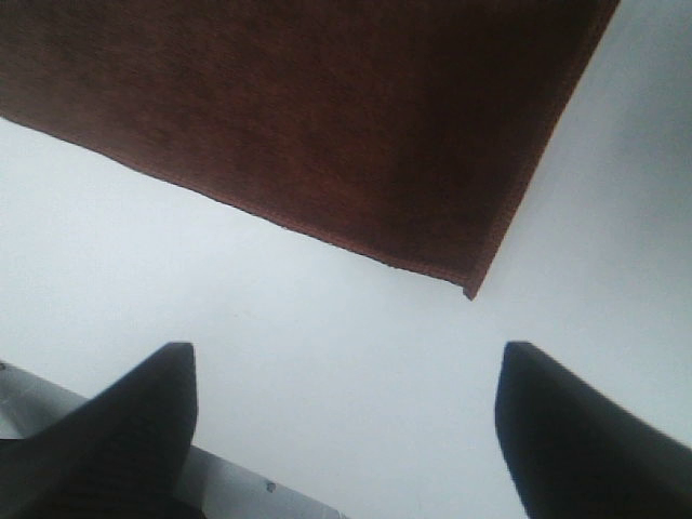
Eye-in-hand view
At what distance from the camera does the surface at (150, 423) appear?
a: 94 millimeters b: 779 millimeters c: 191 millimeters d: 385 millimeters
a
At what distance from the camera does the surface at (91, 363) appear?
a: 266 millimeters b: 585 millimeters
a
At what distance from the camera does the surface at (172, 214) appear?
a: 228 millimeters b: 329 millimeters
a
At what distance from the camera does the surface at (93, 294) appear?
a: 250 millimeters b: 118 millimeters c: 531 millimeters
a
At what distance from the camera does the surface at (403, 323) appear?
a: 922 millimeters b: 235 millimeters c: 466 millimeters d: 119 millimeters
b
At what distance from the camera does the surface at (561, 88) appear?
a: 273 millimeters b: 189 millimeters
b
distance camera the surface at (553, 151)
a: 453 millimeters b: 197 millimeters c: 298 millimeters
b
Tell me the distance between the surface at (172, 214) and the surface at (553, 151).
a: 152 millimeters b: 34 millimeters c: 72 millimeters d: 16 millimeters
a
